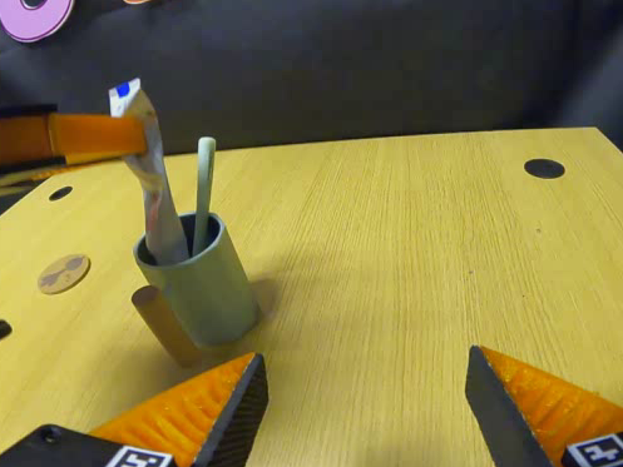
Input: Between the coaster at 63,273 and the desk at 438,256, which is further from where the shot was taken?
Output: the coaster
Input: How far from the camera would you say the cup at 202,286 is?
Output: ~0.300 meters
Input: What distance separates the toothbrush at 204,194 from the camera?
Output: ~0.312 meters
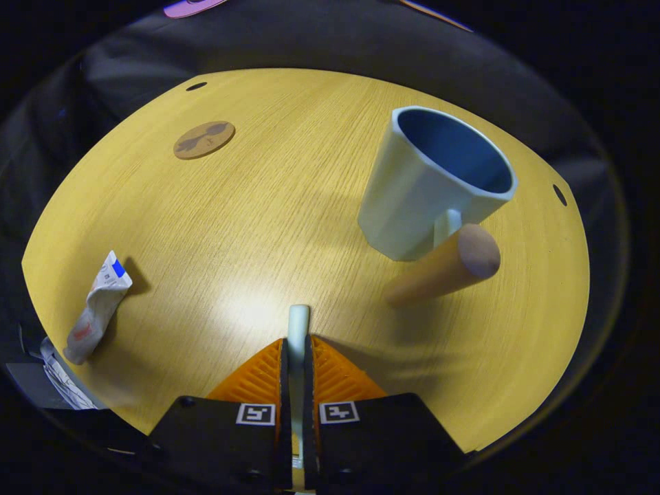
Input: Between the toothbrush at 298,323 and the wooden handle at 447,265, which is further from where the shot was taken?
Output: the toothbrush
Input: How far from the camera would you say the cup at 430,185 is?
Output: ~0.090 meters
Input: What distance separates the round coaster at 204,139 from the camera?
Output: ~0.212 meters
